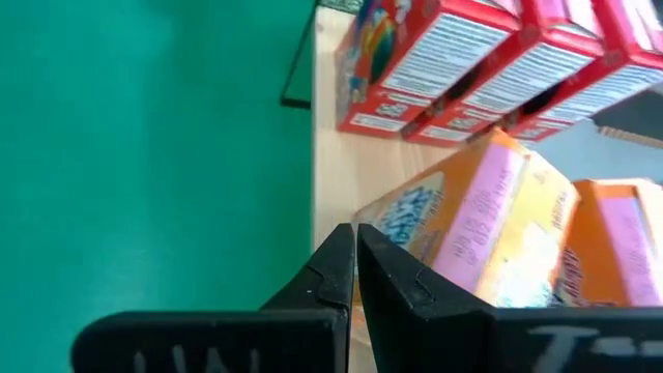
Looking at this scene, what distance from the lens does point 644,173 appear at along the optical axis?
1979 millimetres

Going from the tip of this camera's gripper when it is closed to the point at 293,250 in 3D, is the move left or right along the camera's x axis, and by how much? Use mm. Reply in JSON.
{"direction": "left", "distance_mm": 48}

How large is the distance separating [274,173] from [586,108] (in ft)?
0.914

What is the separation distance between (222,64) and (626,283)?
1.314ft

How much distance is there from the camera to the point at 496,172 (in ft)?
0.358

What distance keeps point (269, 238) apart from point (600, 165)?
219.1 cm

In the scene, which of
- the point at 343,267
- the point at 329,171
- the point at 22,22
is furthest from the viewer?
the point at 22,22

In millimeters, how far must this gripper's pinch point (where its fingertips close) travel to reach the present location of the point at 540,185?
63

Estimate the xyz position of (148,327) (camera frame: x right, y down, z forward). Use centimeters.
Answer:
(-1.8, 1.4, 3.4)

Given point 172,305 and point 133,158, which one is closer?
point 172,305

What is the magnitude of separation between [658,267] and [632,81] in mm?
128

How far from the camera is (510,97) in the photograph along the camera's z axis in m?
0.197

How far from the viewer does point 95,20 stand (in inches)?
14.16

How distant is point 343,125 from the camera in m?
0.233

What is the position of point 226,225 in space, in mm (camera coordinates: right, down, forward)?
(-103, 40, 337)

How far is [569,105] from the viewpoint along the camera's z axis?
21.1cm

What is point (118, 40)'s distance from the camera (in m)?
0.361

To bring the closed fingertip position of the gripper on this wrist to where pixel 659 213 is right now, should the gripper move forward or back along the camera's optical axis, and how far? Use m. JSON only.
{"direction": "forward", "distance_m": 0.019}

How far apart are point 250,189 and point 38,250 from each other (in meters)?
0.185

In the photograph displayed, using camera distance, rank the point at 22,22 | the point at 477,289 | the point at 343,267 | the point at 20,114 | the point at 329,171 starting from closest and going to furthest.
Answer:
1. the point at 343,267
2. the point at 477,289
3. the point at 329,171
4. the point at 20,114
5. the point at 22,22

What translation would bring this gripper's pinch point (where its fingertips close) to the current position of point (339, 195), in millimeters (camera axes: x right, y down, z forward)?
(-4, -12, 116)

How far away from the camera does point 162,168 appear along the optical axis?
334 mm

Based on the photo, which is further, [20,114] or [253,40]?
[253,40]

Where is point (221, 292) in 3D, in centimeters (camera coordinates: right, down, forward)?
(-10.2, 10.1, 31.6)

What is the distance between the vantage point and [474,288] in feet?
0.325

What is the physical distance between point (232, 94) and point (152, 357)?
382 millimetres

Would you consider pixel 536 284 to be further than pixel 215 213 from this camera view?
No
